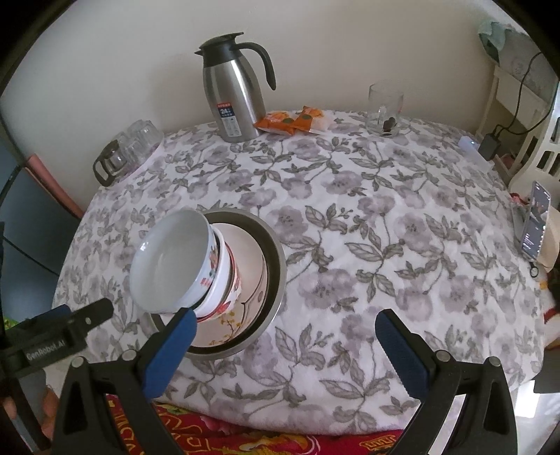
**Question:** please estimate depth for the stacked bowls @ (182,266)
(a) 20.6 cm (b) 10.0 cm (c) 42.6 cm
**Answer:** (a) 20.6 cm

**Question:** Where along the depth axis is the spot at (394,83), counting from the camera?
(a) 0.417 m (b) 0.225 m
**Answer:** (a) 0.417 m

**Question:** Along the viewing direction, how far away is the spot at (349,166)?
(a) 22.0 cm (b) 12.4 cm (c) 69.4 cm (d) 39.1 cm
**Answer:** (d) 39.1 cm

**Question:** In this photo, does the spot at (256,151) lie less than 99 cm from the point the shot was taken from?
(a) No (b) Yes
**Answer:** (b) Yes

